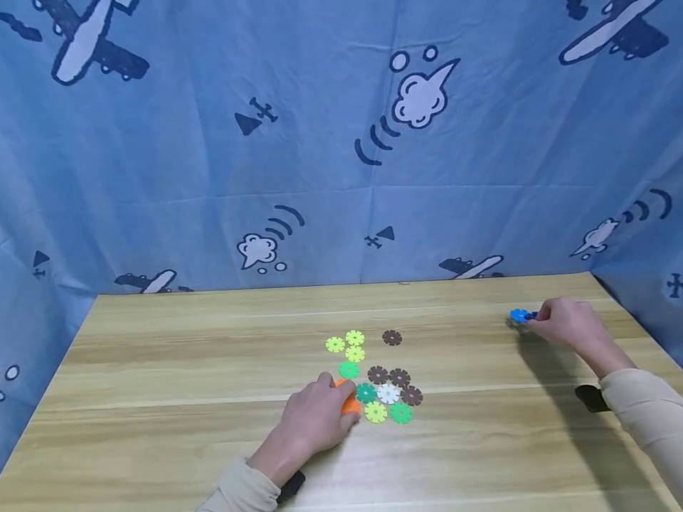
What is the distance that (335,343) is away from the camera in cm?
58.9

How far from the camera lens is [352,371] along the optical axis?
55.1cm

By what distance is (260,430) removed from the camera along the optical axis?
474 mm

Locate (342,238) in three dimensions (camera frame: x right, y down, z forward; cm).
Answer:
(0.1, -3.6, 61.1)

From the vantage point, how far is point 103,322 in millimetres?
594

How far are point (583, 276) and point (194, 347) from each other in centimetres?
77.1

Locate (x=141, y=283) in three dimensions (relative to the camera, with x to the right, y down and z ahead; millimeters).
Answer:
(-391, 59, 626)

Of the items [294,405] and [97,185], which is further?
[97,185]

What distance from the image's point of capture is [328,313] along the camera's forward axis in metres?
0.641

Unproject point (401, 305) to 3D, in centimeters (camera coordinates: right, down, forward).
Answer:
(11.3, 10.6, 66.5)

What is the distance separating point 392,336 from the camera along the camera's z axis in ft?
1.989

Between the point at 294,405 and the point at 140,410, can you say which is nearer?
the point at 294,405

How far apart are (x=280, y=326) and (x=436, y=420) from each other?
0.296 m

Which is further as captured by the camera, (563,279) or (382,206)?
(563,279)

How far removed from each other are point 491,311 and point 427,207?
251mm

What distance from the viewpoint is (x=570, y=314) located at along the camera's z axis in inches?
20.07

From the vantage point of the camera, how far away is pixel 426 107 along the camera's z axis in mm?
475

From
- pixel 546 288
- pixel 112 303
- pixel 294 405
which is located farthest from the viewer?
pixel 546 288

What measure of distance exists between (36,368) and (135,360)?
15.5 cm

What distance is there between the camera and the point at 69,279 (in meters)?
0.609

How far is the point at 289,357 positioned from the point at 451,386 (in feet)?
0.842

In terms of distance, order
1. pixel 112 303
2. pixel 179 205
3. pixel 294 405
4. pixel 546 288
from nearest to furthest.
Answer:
1. pixel 294 405
2. pixel 179 205
3. pixel 112 303
4. pixel 546 288

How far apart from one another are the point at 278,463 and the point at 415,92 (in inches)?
20.30
